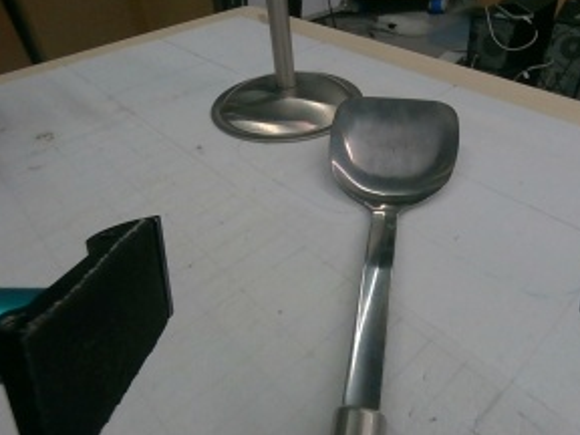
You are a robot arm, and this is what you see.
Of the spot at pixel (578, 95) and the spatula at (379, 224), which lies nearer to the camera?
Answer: spatula at (379, 224)
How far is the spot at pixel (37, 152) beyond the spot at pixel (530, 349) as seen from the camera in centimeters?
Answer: 20.0
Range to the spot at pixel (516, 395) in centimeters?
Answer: 18.8
